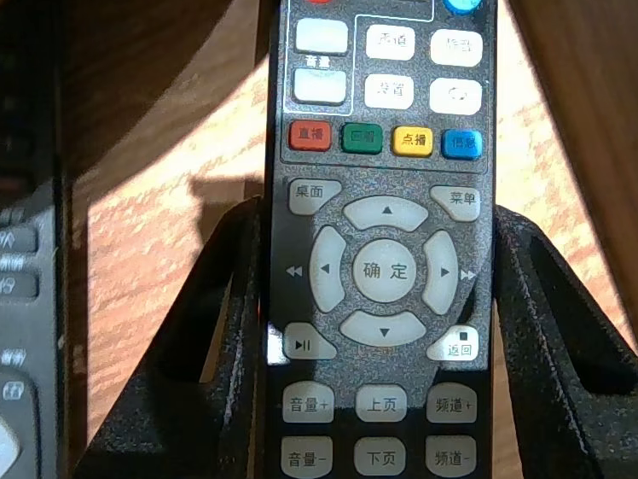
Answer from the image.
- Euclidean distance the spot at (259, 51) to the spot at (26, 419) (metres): 0.104
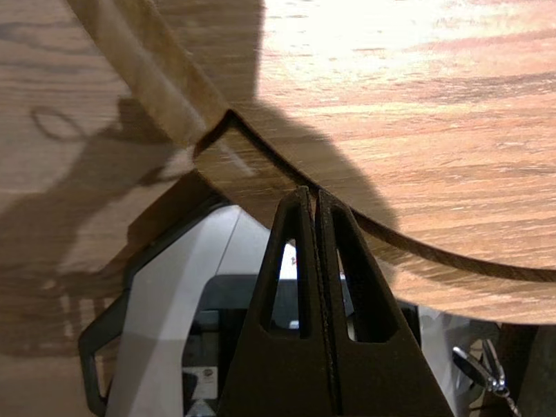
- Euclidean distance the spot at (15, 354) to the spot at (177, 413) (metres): 0.465
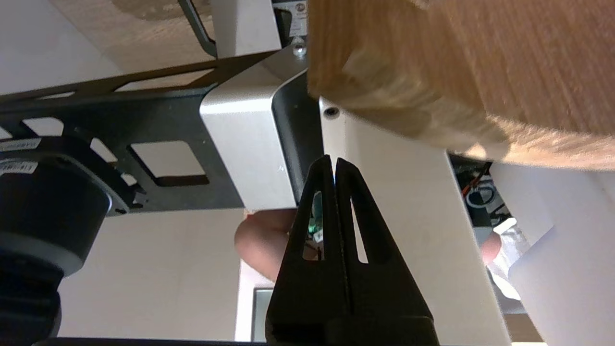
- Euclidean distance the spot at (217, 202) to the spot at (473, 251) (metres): 0.238
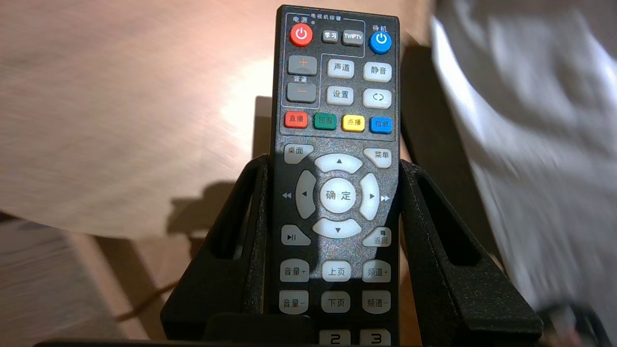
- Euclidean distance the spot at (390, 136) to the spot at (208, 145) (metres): 0.185
